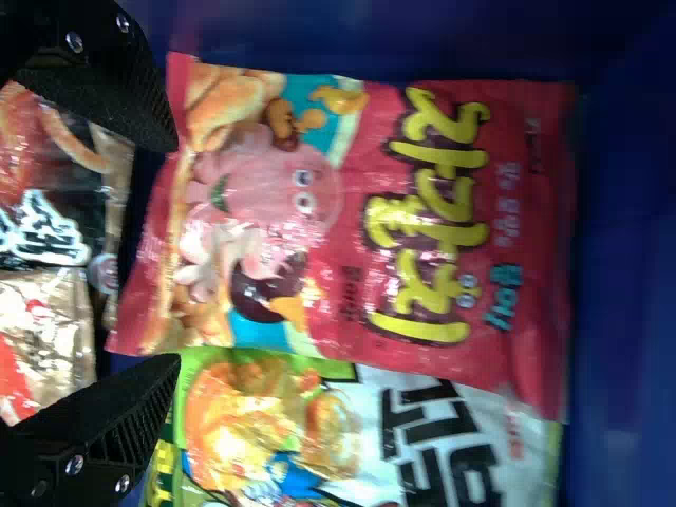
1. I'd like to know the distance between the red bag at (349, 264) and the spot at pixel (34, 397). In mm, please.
210 mm
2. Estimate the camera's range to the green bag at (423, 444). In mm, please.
208 mm
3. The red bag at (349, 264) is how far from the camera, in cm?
20.1 cm
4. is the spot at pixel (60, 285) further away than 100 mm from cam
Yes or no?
Yes
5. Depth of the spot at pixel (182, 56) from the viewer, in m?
0.247 m
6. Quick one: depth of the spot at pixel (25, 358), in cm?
24.6 cm
